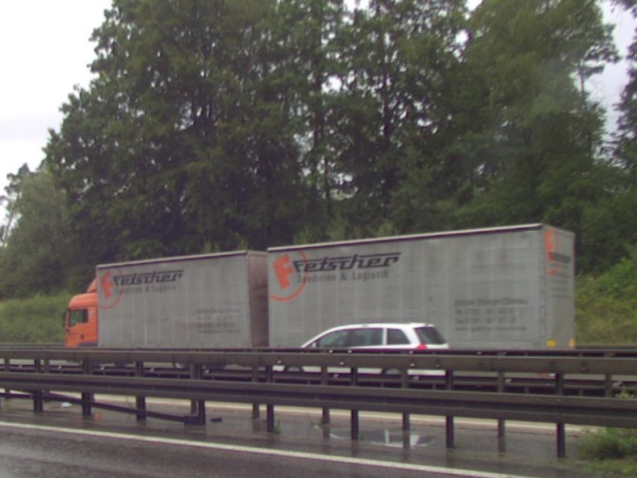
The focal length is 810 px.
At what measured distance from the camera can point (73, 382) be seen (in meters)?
13.4

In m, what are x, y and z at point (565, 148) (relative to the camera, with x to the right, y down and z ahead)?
(12.55, -4.43, 46.65)

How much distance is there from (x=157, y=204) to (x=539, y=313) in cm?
3748

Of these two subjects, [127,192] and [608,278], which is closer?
[608,278]

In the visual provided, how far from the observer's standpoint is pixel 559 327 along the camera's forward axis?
21.5 m

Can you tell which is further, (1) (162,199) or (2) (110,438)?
(1) (162,199)

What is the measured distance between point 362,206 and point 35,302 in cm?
2317

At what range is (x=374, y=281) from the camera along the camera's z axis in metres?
24.2

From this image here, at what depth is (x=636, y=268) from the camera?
829 inches

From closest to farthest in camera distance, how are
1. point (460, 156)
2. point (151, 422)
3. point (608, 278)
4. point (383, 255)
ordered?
1. point (151, 422)
2. point (608, 278)
3. point (383, 255)
4. point (460, 156)

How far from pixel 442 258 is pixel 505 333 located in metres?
5.20

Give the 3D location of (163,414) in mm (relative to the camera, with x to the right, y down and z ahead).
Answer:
(-2492, 2768, 12779)

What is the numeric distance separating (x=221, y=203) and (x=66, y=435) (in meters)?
44.0

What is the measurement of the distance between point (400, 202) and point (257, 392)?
39040 millimetres

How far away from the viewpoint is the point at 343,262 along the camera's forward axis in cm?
2470

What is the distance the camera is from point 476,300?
2261 centimetres

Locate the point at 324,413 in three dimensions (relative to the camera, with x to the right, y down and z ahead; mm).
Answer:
(82, 2632, 12701)

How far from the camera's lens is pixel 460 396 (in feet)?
33.3

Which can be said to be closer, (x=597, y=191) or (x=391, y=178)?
(x=597, y=191)

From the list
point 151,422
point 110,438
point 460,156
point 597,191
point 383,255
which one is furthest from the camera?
point 460,156

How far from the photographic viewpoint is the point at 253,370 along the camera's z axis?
544 inches

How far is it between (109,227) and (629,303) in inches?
1640

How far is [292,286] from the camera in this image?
2556cm
